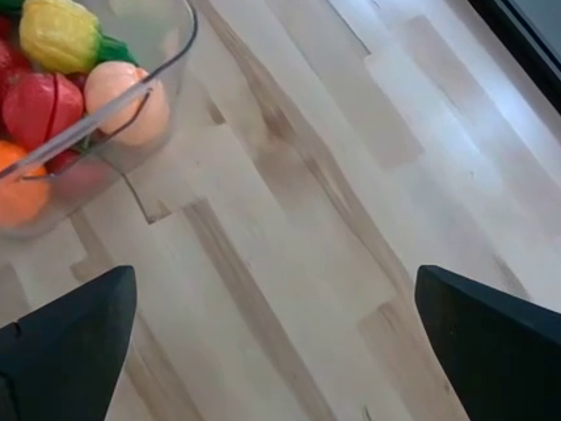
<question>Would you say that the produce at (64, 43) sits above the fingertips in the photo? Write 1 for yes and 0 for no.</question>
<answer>1</answer>
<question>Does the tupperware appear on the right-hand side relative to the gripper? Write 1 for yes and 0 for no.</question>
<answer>0</answer>
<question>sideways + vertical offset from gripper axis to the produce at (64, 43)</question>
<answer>4.8 inches to the left, 2.4 inches up</answer>
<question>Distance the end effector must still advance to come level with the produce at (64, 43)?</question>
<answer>7.2 inches</answer>
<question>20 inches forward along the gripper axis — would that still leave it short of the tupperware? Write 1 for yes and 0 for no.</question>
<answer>0</answer>
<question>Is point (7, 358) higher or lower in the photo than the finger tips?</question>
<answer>lower</answer>
